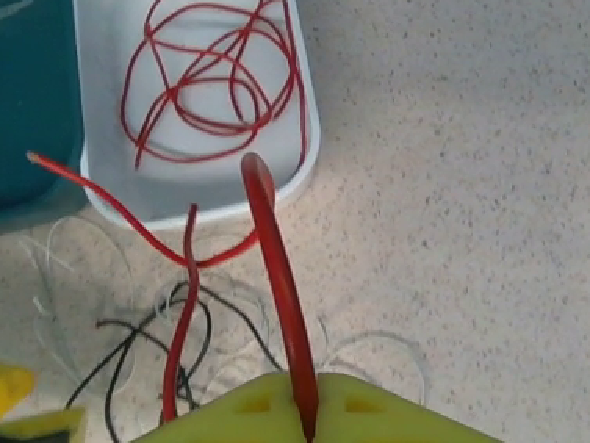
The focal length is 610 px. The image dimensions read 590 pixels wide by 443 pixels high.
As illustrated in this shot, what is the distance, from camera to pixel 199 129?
1.514 feet

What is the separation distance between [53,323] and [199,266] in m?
0.118

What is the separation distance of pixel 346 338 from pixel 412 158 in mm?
137

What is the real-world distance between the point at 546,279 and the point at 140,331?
0.936 feet

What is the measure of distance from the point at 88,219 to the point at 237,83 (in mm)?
155

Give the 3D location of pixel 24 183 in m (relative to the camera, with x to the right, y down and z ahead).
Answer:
(-0.212, -0.030, 0.480)

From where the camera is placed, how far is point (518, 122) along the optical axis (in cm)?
44.2

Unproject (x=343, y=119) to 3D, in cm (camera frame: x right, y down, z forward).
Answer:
(3.7, -7.8, 46.2)

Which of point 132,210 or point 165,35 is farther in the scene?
point 165,35

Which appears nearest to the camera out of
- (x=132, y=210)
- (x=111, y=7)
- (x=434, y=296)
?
(x=434, y=296)

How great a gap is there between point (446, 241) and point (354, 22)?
189 mm

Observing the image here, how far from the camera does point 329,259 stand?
439 mm

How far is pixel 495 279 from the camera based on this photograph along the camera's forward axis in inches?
16.52

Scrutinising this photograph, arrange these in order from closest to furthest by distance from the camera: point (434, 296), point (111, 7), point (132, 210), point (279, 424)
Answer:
1. point (279, 424)
2. point (434, 296)
3. point (132, 210)
4. point (111, 7)

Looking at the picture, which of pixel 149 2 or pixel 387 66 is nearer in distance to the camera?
pixel 387 66

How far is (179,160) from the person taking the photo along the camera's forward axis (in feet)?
1.507

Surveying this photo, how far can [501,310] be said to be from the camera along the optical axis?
41.4cm

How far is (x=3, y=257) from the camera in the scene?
47.4cm

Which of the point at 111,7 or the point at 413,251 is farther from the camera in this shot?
the point at 111,7

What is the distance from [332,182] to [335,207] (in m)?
0.019

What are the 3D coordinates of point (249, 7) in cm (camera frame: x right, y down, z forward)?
(-3.7, -17.5, 49.0)

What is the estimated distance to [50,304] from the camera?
460mm

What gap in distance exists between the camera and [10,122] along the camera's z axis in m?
0.495
